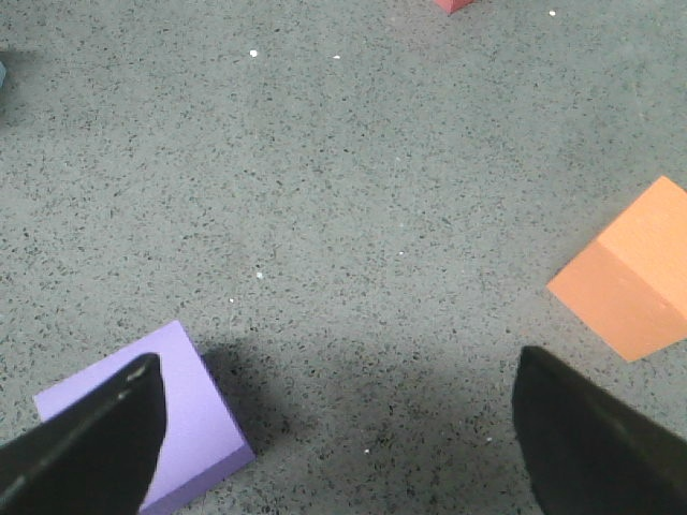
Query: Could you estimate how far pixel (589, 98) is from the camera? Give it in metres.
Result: 0.378 m
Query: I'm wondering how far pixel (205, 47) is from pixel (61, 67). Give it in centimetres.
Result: 9.4 cm
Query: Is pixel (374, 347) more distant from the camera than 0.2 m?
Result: yes
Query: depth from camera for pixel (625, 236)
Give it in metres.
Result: 0.258 m
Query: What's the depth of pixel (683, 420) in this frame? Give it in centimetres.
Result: 28.2 cm
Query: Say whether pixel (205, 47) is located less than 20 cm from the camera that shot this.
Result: no
